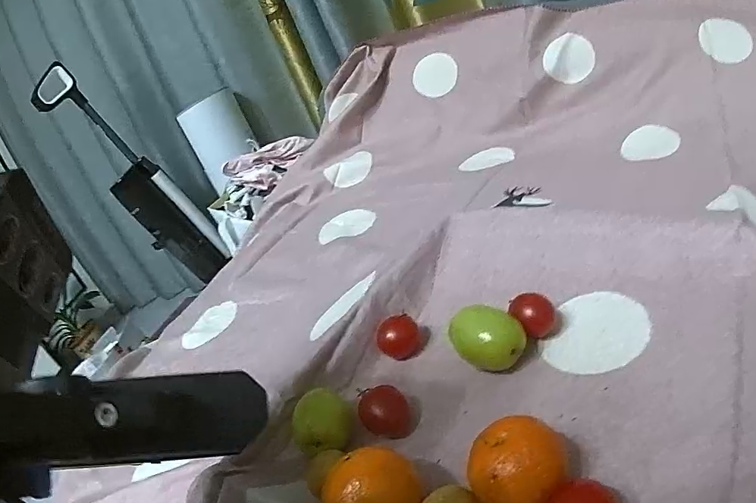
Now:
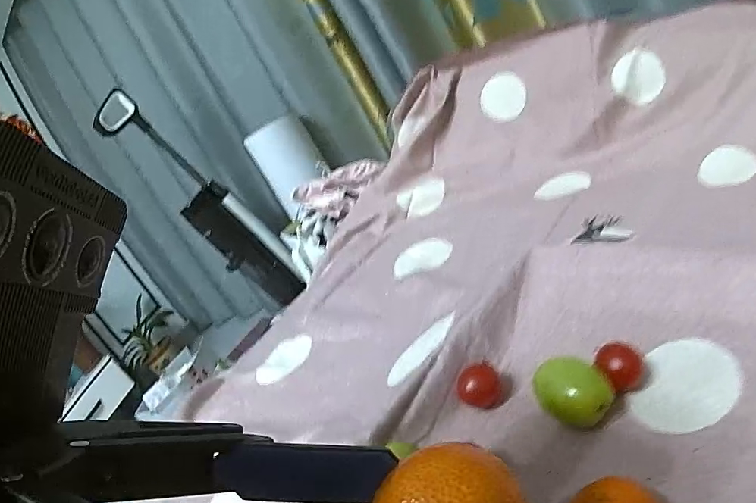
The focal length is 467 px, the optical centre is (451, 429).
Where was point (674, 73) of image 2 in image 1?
[604, 57]
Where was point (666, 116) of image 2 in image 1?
[593, 96]
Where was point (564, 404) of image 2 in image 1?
[477, 349]
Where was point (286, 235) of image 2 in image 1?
[213, 210]
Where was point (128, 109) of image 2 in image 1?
[66, 84]
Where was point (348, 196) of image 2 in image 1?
[276, 170]
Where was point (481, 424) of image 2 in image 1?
[399, 371]
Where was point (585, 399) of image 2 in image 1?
[498, 343]
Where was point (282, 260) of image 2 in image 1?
[208, 237]
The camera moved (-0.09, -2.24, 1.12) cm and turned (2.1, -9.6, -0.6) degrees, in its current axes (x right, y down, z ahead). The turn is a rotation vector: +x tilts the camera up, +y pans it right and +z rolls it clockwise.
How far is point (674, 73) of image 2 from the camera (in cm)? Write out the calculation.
In image 1: (604, 57)
Lens distortion: too large to triangulate
Depth ≈ 37.0 cm
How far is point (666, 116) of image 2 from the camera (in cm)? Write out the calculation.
In image 1: (593, 96)
Lens distortion: too large to triangulate
Depth ≈ 40.5 cm
